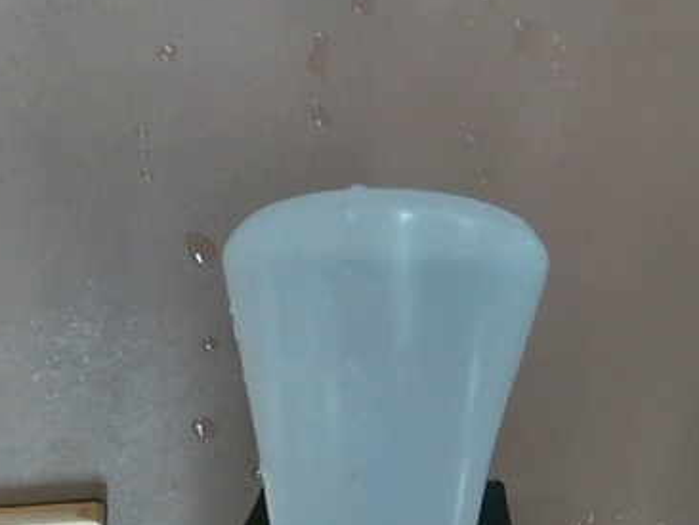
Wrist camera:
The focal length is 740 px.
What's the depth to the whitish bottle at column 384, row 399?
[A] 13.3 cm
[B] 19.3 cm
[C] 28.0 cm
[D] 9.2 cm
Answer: A
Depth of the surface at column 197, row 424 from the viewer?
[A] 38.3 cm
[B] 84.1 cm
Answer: A
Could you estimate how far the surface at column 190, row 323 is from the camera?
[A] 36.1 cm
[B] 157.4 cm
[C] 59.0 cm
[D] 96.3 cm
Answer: A
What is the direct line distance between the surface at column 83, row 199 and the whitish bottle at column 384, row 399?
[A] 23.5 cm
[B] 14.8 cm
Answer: A
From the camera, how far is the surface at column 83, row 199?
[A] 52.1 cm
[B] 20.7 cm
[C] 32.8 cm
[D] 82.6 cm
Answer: C
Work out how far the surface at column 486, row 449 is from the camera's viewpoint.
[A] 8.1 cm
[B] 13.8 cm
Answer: B
